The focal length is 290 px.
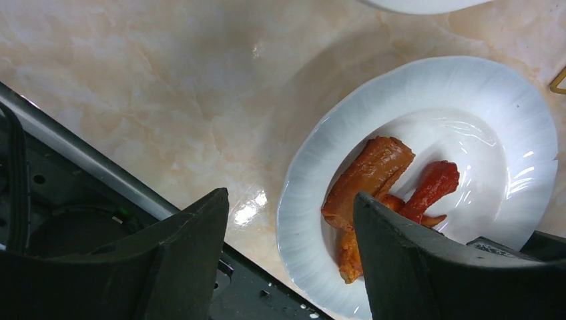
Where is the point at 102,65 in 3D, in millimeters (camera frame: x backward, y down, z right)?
(-168, -56, -109)

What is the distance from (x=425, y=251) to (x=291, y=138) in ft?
0.468

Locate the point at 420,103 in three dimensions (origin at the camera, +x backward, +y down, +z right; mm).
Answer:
(-176, -35, 81)

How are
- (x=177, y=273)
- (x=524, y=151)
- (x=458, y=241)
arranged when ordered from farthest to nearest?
1. (x=458, y=241)
2. (x=524, y=151)
3. (x=177, y=273)

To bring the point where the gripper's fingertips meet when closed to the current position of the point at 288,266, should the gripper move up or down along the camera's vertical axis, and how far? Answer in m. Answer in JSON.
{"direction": "down", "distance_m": 0.054}

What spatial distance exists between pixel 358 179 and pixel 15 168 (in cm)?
21.5

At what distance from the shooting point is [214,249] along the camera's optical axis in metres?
0.125

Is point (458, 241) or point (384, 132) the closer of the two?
point (384, 132)

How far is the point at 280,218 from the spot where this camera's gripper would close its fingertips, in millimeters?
38

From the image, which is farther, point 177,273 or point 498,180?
point 498,180

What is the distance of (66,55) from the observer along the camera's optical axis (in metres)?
0.163

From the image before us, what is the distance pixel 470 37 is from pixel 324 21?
0.356ft

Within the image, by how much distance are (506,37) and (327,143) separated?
162 millimetres

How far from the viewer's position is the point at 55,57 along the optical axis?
0.162m

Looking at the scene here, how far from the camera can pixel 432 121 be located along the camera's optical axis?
0.680 ft

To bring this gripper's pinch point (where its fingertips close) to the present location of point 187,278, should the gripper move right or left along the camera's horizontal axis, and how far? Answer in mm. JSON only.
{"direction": "left", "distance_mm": 32}

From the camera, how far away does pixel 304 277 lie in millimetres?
205

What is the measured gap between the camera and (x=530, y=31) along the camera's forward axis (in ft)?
0.685

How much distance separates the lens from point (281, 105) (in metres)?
0.196

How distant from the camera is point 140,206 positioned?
0.671ft

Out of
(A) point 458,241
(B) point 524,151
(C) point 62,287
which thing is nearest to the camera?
(C) point 62,287

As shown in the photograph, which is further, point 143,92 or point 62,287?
point 143,92

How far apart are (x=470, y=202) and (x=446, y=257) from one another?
0.679 ft

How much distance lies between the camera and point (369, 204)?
0.396 ft

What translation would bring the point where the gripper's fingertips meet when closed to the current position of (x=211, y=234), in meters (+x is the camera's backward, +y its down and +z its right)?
(0.030, 0.012, -0.032)

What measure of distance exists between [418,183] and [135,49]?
0.722 feet

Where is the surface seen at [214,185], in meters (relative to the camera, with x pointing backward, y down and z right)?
(-0.210, 0.018, -0.053)
